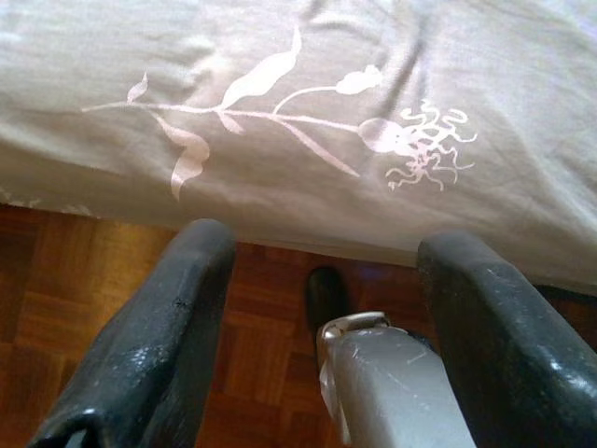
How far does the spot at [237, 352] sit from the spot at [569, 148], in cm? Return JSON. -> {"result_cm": 61.6}
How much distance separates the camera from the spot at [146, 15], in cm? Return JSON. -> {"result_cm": 24.5}
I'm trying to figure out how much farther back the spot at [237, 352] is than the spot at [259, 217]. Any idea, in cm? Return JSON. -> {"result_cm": 42.1}
